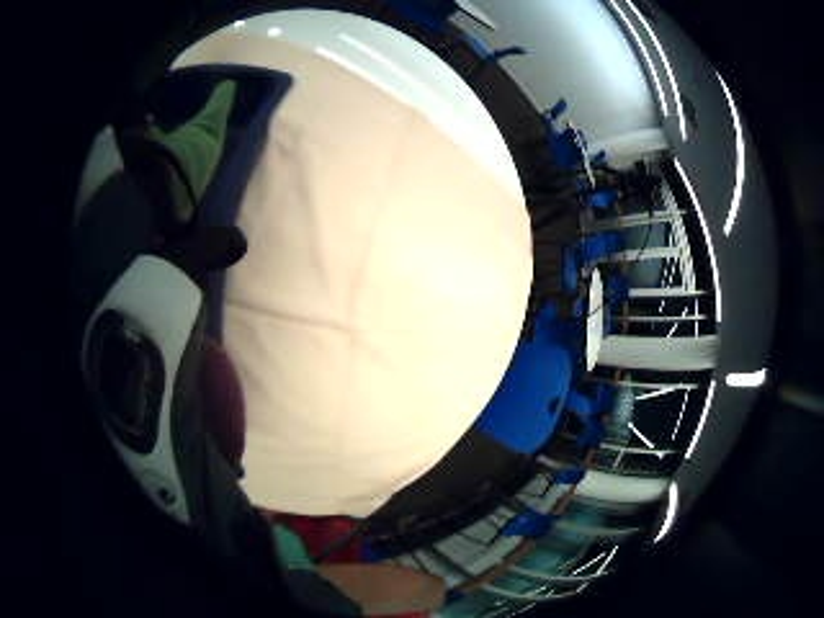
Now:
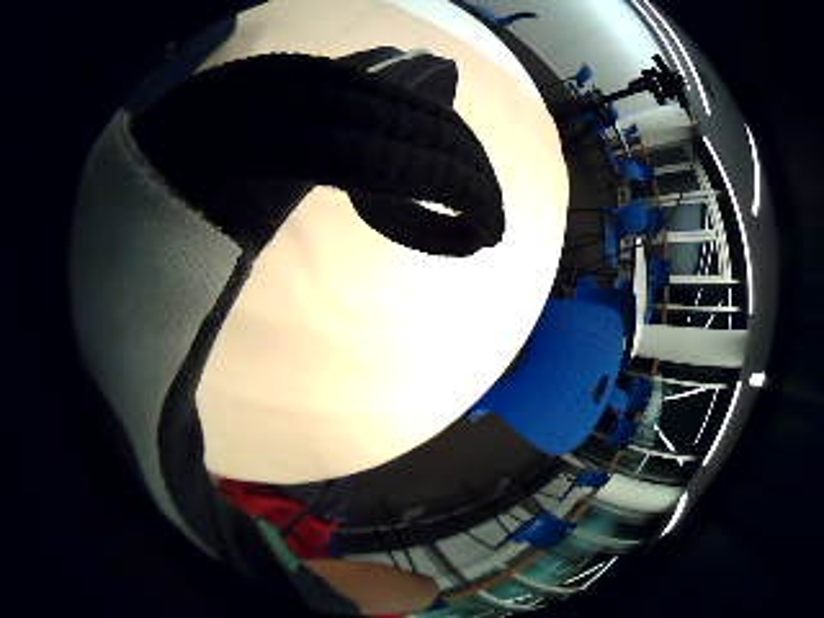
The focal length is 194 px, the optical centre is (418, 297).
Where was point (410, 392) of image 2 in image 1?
[433, 434]
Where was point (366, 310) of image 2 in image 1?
[416, 402]
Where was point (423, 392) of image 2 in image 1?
[439, 433]
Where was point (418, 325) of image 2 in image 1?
[438, 402]
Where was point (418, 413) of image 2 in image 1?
[436, 443]
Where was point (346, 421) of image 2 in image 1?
[401, 455]
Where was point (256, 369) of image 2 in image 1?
[357, 443]
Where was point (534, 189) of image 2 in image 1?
[505, 301]
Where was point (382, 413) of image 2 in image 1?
[419, 447]
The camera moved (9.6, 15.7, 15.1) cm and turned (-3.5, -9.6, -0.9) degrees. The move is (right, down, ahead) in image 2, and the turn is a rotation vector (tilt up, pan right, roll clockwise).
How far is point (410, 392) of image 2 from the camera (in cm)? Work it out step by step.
In image 1: (433, 434)
Lens distortion: too large to triangulate
Depth by eye ≈ 21.0 cm
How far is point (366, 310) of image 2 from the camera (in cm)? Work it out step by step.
In image 1: (416, 402)
Lens distortion: too large to triangulate
Depth by eye ≈ 17.9 cm
